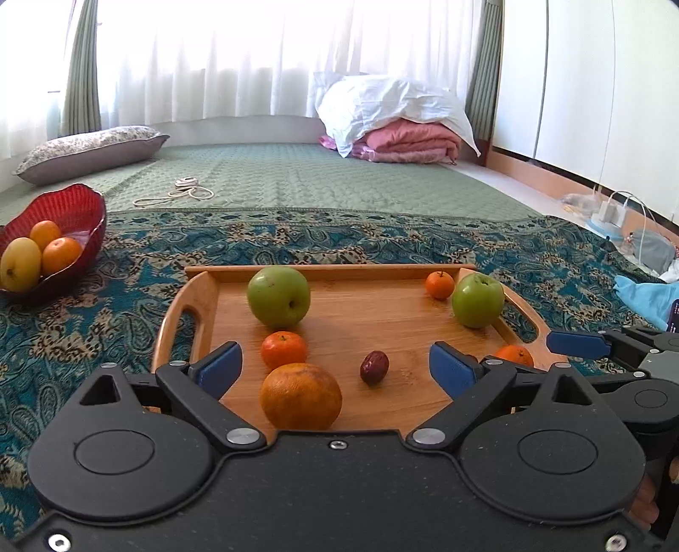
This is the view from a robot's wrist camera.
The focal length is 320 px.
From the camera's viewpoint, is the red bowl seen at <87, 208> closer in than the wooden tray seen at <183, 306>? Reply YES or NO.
NO

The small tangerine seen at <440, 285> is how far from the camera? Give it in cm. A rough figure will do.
~35cm

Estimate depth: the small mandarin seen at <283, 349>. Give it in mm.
~232mm

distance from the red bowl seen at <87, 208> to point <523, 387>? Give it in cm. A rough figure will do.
~55cm

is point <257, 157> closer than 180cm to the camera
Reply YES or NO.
YES

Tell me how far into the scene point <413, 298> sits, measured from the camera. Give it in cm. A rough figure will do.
~36cm

